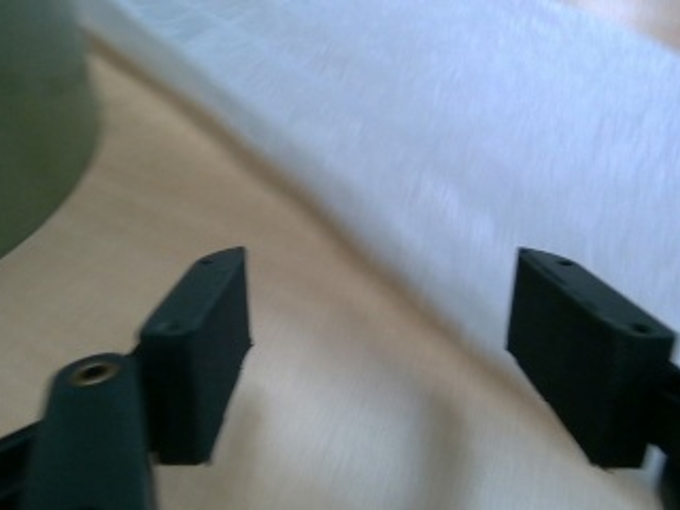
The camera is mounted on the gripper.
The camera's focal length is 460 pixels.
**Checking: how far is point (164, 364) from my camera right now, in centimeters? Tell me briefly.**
Somewhere near 6.7 centimetres.

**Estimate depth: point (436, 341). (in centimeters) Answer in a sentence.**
I'd estimate 13.7 centimetres.

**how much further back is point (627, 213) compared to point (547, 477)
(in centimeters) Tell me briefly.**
Around 5.9 centimetres, I think.

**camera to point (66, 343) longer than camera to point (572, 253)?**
nope

